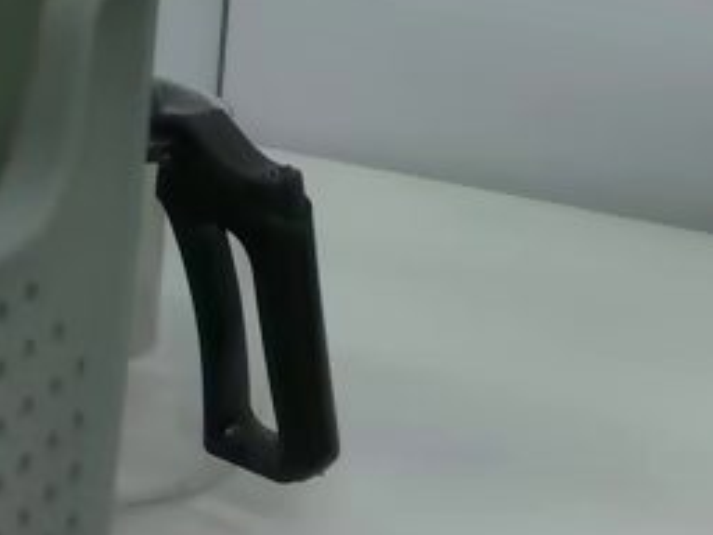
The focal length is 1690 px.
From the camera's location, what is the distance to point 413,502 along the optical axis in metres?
0.542

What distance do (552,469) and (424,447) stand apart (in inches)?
1.74

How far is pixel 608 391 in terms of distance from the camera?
0.645 m

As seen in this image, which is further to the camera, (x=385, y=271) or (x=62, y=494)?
(x=385, y=271)

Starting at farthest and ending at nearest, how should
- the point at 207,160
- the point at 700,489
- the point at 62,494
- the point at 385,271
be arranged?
the point at 385,271 → the point at 700,489 → the point at 207,160 → the point at 62,494

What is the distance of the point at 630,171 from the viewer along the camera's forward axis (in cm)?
88.2

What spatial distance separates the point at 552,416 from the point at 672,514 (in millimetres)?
79

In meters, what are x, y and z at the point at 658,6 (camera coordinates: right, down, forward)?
(0.153, -0.132, 0.852)

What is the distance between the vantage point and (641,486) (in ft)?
1.872

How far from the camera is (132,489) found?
52.5 cm

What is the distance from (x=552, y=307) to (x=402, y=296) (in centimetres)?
6.6

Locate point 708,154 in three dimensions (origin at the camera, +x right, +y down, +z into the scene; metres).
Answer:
(0.181, -0.058, 0.867)

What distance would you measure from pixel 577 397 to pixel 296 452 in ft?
0.587

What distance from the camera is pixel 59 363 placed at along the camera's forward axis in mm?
294

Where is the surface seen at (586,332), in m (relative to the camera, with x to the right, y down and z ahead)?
(0.096, 0.027, 0.706)

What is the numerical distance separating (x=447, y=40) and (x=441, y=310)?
22.5cm

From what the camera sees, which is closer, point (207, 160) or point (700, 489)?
point (207, 160)

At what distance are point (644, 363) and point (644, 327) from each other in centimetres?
4.1

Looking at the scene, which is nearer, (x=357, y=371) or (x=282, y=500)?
(x=282, y=500)

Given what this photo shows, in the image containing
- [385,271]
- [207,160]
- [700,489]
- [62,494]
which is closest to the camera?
[62,494]

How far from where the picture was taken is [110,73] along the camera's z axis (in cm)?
28.2

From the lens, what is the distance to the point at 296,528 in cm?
51.7

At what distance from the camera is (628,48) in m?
0.863
